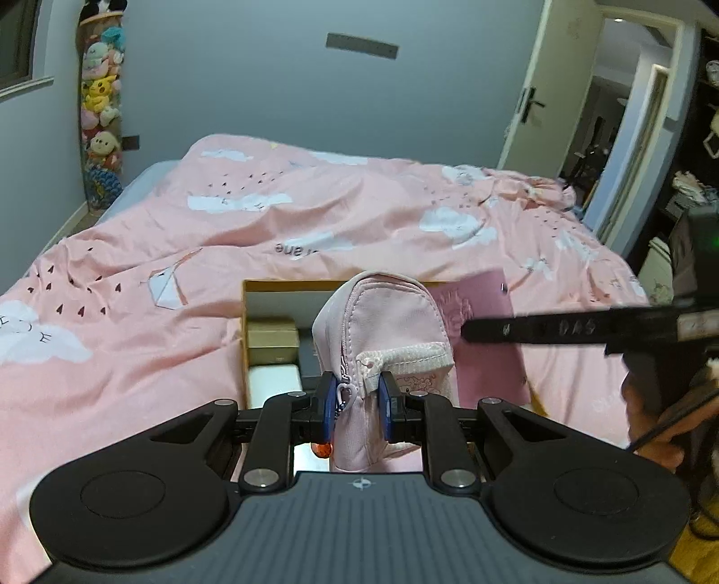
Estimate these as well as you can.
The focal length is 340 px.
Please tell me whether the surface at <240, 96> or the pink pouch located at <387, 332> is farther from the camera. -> The surface at <240, 96>.
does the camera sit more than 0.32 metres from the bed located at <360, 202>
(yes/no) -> Yes.
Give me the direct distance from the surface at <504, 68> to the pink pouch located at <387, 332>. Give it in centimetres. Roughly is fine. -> Approx. 226 centimetres.
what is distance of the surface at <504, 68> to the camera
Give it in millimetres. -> Approx. 1606 millimetres.
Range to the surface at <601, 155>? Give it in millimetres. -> Approx. 3305 millimetres.
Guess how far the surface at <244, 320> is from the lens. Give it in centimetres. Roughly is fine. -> Approx. 31 centimetres.
